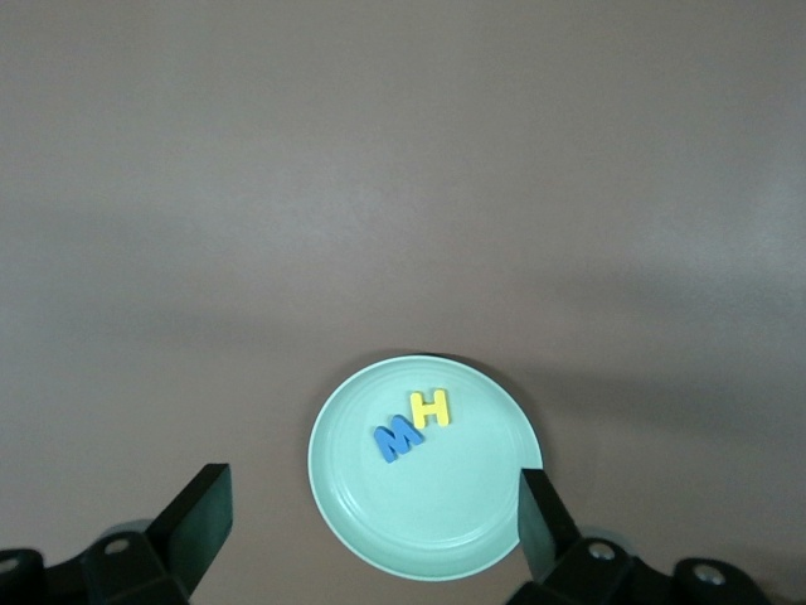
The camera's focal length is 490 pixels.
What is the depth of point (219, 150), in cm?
43.2
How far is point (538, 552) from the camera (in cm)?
12.6
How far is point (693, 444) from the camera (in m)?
0.401
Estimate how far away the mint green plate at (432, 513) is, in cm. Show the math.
True span ≈ 19.7 cm
Edge pixels: (387, 571), (455, 362)
Span in the image = √((455 - 387)² + (571 - 362)²) = 220 px
Distance from the camera = focal length · true span / span in the image = 490 · 19.7 / 220 = 43.9 cm
